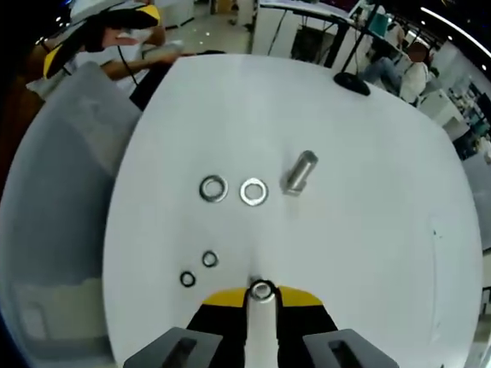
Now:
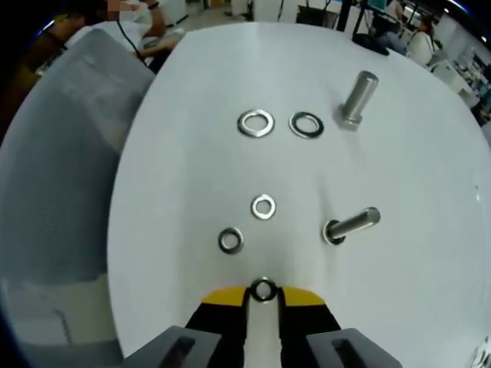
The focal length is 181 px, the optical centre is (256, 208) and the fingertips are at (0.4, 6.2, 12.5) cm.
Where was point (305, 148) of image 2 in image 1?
[248, 215]
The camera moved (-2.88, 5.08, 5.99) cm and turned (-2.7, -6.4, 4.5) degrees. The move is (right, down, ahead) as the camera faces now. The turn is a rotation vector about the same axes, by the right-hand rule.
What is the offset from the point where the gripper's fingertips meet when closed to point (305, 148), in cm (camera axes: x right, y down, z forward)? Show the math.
Match in image 1: (248, 215)
Lens distortion: small
With the camera's turn undone = (248, 215) rotated by (2.7, 6.4, -4.5) degrees = (268, 206)
Parallax in y = 206 − 148 = 58 px
Pixels from centre = 206 − 208 = -2 px
Depth = (focal length × move down − pixels from centre × move ahead) ÷ parallax = (181 × 5.08 − (-2) × 5.99) ÷ 58 = (919.48 − (-11.98)) ÷ 58 = 931.46 ÷ 58 = 16.1 cm
Right of the camera ≈ 4.6 cm
Down from the camera ≈ -5.7 cm
From the fingertips = (right, down, depth) − fingertips = (4.6, -5.7, 16.1) − (0.4, 6.2, 12.5) = (4.2, -11.9, 3.6) cm
Between the fingers? no
